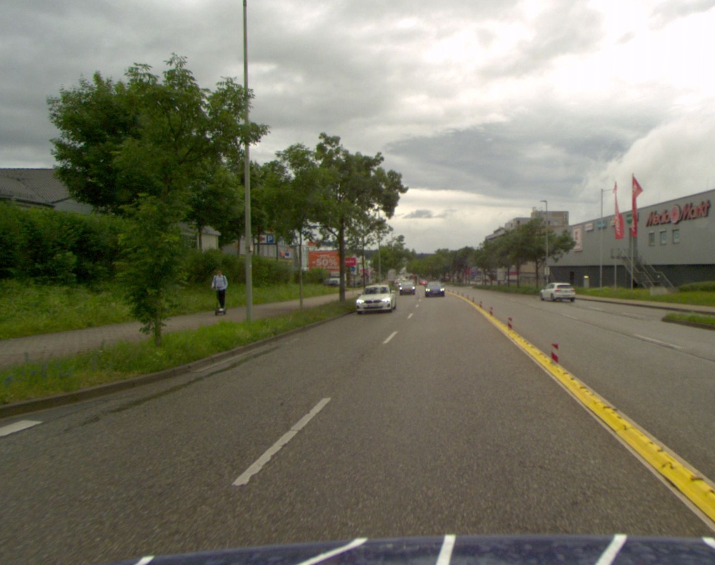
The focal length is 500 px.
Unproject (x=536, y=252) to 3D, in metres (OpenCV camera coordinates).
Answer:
(20.80, -3.40, 54.89)

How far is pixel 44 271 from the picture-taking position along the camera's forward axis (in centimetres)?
2152

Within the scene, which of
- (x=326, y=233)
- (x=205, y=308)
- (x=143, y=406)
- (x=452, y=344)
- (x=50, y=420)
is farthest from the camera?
(x=326, y=233)

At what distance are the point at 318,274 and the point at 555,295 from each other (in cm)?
3103

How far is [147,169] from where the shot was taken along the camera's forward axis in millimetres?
10202

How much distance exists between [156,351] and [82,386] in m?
2.22

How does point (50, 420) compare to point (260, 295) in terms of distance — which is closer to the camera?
point (50, 420)

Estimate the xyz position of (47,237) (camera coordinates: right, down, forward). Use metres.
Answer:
(-11.05, -1.66, 21.30)

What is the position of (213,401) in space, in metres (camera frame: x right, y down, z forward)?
(-2.02, 1.77, 8.04)

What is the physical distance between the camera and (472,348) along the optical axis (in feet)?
38.2

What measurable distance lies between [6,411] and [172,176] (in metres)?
4.62

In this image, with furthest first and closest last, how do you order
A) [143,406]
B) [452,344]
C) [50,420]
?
[452,344] → [143,406] → [50,420]

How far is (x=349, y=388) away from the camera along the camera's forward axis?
321 inches

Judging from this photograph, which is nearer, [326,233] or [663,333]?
[663,333]

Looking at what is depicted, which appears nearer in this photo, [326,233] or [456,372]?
[456,372]

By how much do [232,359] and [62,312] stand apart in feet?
32.0

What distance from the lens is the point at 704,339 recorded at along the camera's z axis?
40.3 feet

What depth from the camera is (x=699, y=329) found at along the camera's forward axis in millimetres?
14904

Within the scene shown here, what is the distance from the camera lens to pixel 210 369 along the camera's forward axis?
11068 mm

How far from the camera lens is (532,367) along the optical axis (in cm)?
864

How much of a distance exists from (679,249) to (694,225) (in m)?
3.74

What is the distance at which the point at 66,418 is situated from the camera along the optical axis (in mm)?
7628

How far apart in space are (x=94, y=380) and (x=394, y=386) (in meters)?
4.75
